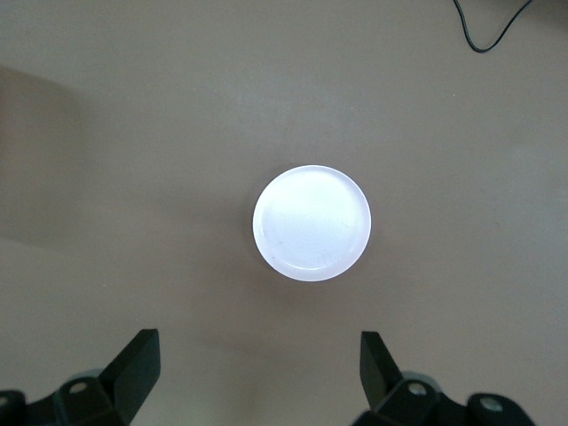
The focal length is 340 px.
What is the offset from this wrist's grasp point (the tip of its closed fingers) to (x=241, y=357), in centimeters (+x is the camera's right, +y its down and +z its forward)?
(-6.6, 18.7, 42.7)

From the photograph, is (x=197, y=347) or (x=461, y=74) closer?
(x=461, y=74)

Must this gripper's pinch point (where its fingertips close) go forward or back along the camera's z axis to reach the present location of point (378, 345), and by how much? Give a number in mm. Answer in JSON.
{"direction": "back", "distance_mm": 32}

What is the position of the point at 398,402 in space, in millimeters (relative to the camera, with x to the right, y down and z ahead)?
(33, 55, 99)

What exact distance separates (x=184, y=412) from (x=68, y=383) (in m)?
0.592

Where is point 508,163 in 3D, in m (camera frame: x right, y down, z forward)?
(0.358, -0.082, 0.547)

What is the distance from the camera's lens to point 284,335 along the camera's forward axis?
58.7 cm

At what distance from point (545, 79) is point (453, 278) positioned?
0.342 m

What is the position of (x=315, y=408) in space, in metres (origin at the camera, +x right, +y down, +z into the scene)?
(0.052, 0.347, 0.609)

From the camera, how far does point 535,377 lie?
608mm

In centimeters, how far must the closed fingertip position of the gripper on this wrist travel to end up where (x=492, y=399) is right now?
9.7

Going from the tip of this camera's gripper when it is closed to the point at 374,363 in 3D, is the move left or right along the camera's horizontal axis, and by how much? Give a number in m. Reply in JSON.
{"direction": "right", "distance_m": 0.043}

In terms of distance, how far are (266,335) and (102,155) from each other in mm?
396

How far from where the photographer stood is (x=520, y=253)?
1.875 feet

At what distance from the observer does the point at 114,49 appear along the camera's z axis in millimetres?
509

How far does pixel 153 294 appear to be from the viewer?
0.570 m

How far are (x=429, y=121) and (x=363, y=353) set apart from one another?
0.482 meters

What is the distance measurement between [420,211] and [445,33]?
0.899ft

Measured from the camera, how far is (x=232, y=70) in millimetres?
517

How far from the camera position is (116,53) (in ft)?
1.672

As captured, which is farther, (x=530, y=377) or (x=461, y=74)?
(x=530, y=377)

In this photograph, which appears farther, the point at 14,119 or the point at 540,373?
the point at 540,373

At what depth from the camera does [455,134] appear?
53.8cm

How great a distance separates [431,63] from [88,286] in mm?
654

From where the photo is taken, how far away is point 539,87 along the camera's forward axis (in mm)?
529
